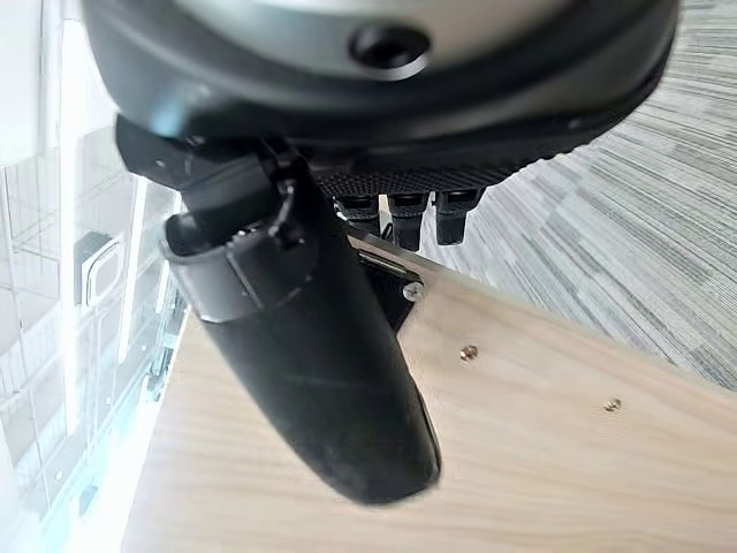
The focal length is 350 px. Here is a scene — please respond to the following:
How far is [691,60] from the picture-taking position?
863mm

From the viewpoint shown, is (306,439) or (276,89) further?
(306,439)

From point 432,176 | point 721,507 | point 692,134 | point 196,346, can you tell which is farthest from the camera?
point 692,134

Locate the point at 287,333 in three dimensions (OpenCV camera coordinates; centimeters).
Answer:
(-1.4, 0.8, 6.1)

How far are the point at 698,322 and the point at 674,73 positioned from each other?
0.670 metres

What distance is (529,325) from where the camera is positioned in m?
0.154

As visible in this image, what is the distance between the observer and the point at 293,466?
0.174 metres

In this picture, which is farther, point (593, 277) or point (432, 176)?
point (593, 277)

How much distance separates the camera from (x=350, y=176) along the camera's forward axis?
6.6cm

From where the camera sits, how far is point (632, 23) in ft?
0.144

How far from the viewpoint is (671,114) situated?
87.2cm

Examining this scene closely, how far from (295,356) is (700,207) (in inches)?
40.50

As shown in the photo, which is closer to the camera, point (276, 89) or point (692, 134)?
point (276, 89)

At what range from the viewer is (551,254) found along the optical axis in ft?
3.582

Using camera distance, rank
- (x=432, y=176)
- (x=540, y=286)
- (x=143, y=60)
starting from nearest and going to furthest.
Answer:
(x=143, y=60) → (x=432, y=176) → (x=540, y=286)

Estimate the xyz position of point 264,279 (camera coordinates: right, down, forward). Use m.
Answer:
(-0.017, -0.002, 0.057)

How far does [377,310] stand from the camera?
77mm

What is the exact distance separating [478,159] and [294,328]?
0.143 feet

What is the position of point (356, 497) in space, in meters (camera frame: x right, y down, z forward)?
(-0.003, 0.050, 0.084)

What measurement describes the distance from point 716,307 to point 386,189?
0.916 m

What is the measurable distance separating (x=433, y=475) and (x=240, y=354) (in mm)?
66

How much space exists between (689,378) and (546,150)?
0.194 m

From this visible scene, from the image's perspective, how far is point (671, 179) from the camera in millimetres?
828
